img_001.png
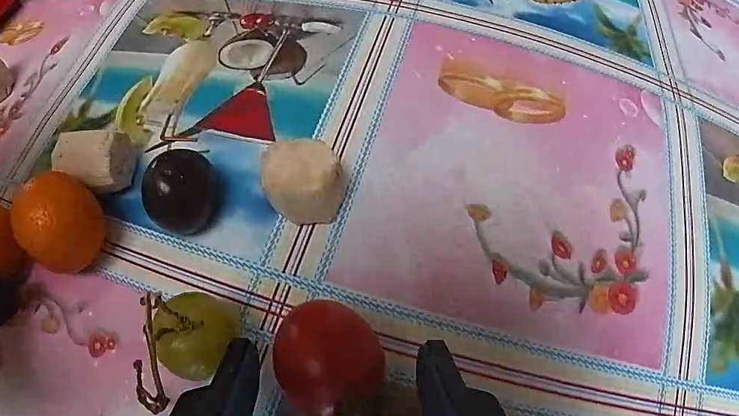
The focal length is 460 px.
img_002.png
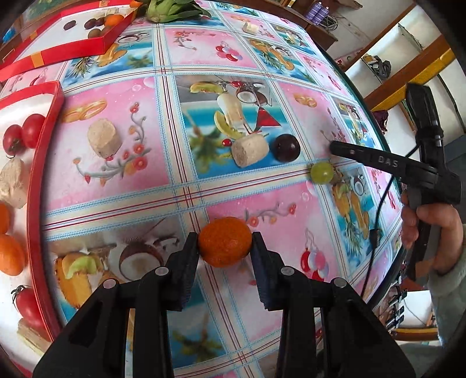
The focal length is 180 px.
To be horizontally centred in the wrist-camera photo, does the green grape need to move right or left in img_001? right
